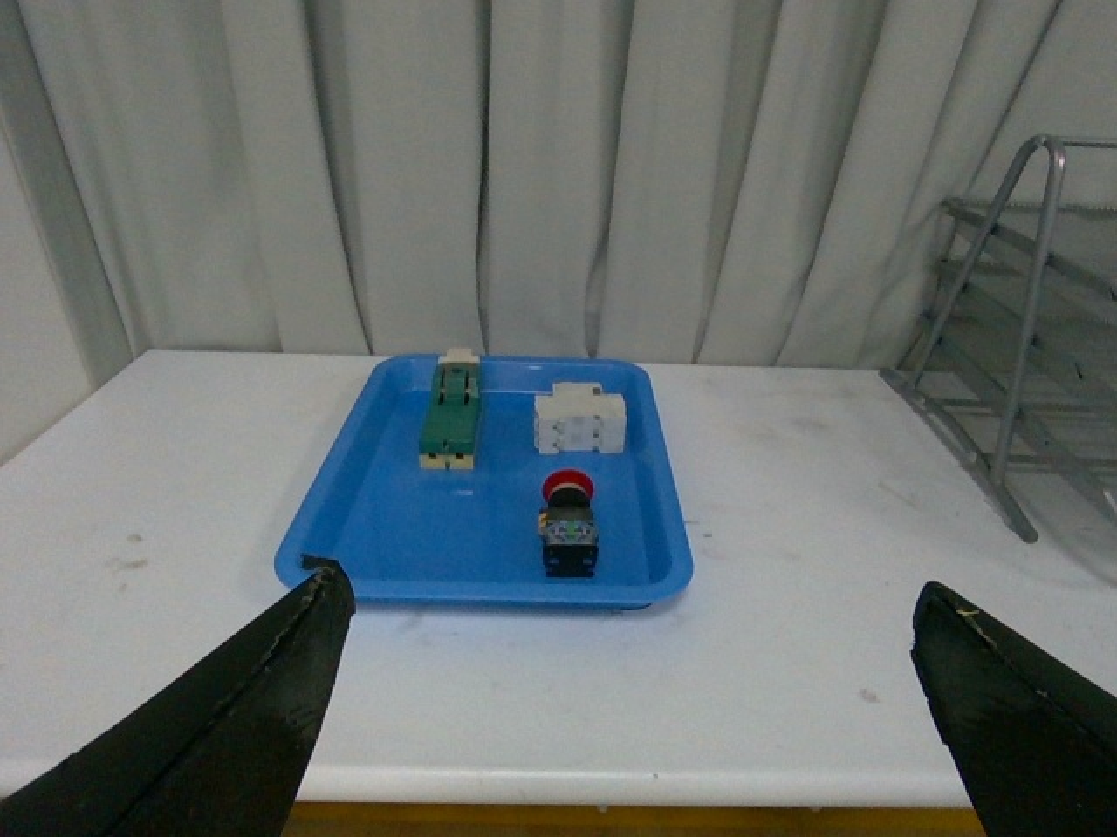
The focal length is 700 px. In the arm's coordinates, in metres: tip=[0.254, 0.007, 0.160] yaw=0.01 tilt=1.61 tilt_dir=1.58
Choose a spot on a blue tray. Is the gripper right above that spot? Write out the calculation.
Blue tray: at (395, 522)
Going straight down, the gripper lands: below the image
Offset right in the image ≈ -0.119 m
Offset up in the image ≈ 0.334 m
Image right, in the arm's axes = (cos(yaw), sin(yaw)) = (cos(0.01), sin(0.01)) = (1.000, 0.010)
Image up, in the arm's axes = (-sin(yaw), cos(yaw)) = (-0.010, 1.000)
Move = offset right × image right + offset up × image up = -0.119 × (1.000, 0.010) + 0.334 × (-0.010, 1.000) = (-0.122, 0.333) m
Goal = tip + move = (0.254, 0.007) + (-0.122, 0.333) = (0.132, 0.340) m
Distance to move = √((-0.122)² + 0.333²) = 0.355 m
Lined up (within 0.02 m)? 0.355 ≥ 0.02, so no
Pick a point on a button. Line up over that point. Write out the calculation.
Button: at (569, 522)
Going straight down, the gripper lands: below the image
Offset right in the image ≈ 0.006 m
Offset up in the image ≈ 0.298 m
Image right, in the arm's axes = (cos(yaw), sin(yaw)) = (cos(0.01), sin(0.01)) = (1.000, 0.010)
Image up, in the arm's axes = (-sin(yaw), cos(yaw)) = (-0.010, 1.000)
Move = offset right × image right + offset up × image up = 0.006 × (1.000, 0.010) + 0.298 × (-0.010, 1.000) = (0.003, 0.298) m
Goal = tip + move = (0.254, 0.007) + (0.003, 0.298) = (0.257, 0.305) m
Distance to move = √(0.003² + 0.298²) = 0.298 m
Lined up before moving (within 0.02 m)? 0.298 ≥ 0.02, so no
